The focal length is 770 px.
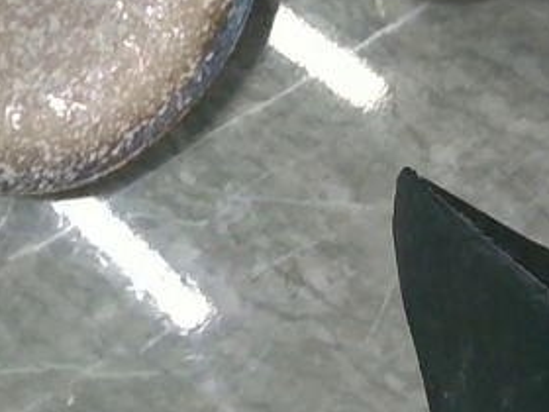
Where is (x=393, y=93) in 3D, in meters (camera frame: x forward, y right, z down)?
(0.390, 0.059, -0.057)

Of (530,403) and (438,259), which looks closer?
(530,403)

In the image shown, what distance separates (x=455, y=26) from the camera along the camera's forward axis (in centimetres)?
38.4

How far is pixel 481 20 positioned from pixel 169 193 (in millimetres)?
181

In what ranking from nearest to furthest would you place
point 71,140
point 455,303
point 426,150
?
point 455,303, point 426,150, point 71,140

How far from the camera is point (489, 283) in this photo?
0.105 metres

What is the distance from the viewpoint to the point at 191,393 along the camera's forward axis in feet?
1.325

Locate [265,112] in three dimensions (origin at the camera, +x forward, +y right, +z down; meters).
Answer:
(0.404, -0.005, -0.049)

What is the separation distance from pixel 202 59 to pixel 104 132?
0.067 meters

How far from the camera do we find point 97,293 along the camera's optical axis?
0.419 metres

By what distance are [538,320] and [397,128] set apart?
30.3 cm

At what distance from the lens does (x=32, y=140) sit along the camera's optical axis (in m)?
0.422

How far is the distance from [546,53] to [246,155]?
0.154 metres

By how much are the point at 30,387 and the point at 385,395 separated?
0.619 feet

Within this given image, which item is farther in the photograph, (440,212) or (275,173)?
(275,173)

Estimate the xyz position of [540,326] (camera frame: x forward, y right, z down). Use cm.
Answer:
(9.0, 2.9, 1.3)

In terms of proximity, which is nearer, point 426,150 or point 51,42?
point 426,150

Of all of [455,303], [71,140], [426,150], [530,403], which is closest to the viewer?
[530,403]

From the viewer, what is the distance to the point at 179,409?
15.93 inches

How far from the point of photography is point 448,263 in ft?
0.397

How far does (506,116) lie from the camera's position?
1.237ft

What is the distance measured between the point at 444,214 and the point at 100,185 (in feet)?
1.060

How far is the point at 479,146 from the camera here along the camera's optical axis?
379mm
